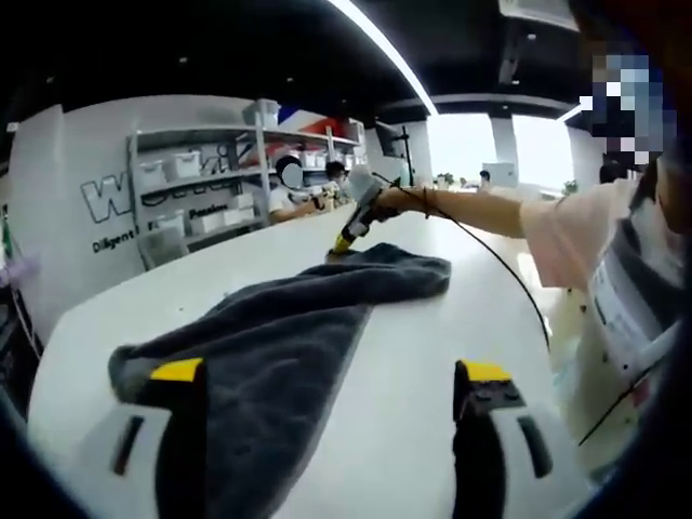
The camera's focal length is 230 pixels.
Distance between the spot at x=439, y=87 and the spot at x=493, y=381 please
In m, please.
5.51

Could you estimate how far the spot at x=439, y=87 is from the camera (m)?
3.50

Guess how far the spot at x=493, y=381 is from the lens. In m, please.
0.07

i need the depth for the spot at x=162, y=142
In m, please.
1.60

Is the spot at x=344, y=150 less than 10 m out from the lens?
Yes.

